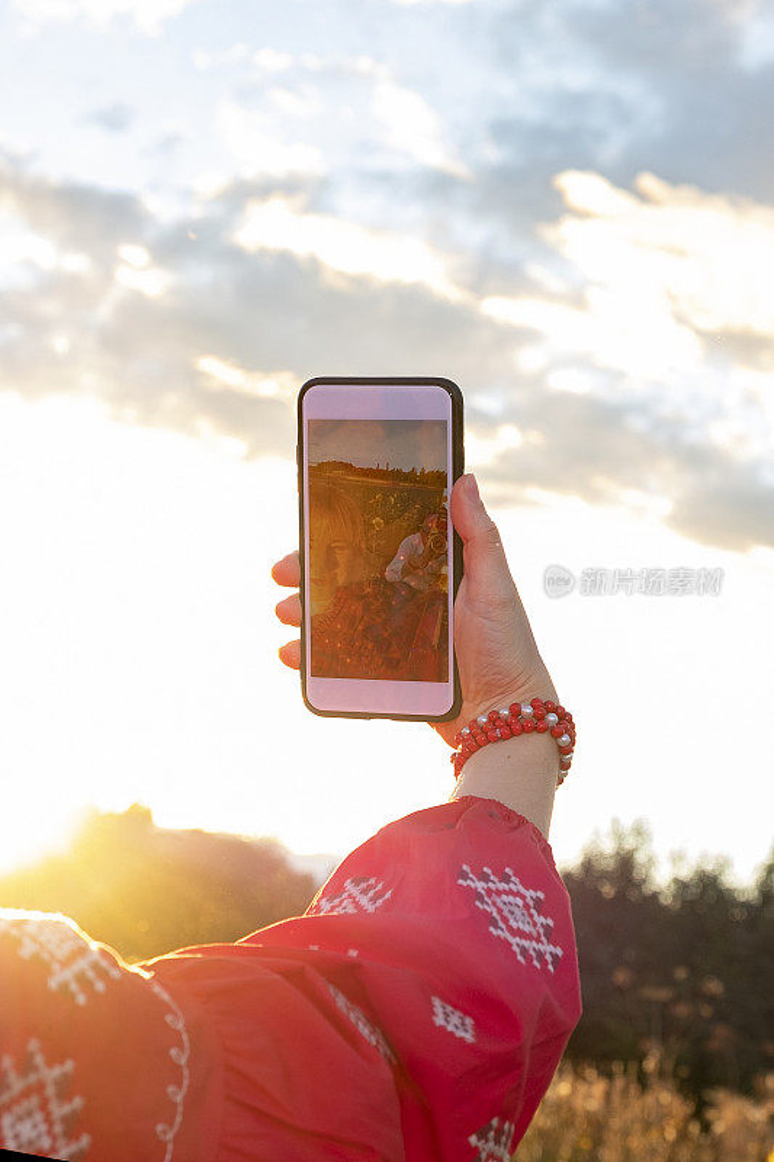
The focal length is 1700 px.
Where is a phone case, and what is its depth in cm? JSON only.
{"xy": [456, 538], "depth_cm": 79.8}
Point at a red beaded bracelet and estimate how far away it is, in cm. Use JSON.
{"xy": [517, 726], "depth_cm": 76.3}
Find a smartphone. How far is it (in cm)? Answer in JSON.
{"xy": [378, 545], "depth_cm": 80.5}
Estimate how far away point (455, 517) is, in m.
0.790
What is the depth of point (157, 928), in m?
0.985
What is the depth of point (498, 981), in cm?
62.3
